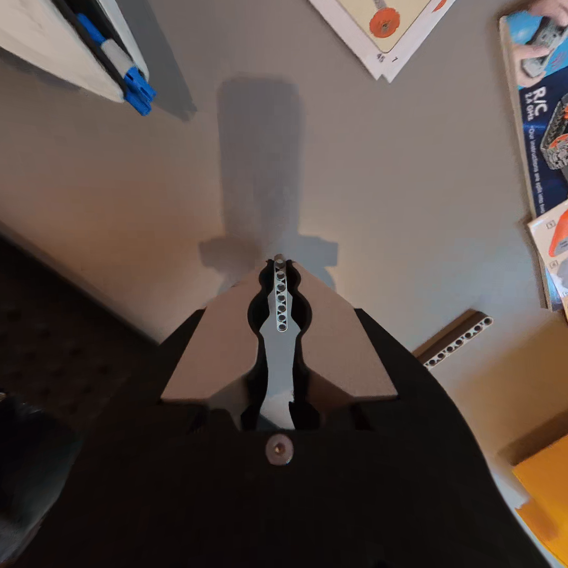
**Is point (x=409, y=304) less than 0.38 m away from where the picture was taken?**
Yep

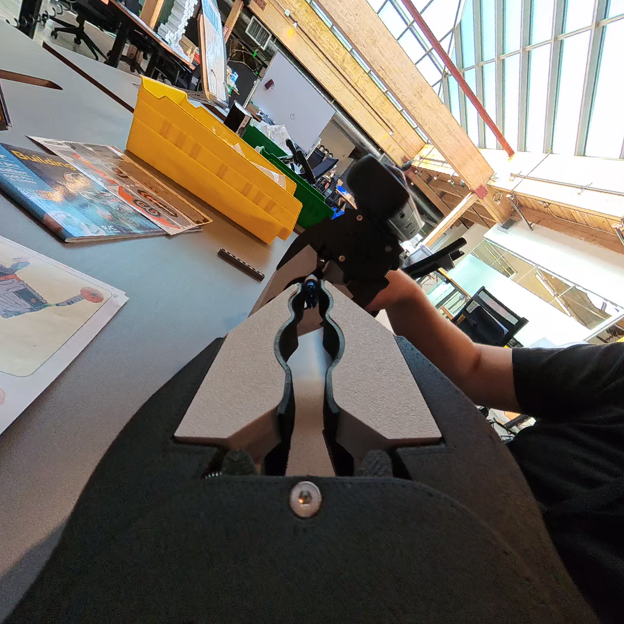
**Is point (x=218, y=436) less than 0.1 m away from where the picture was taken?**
Yep

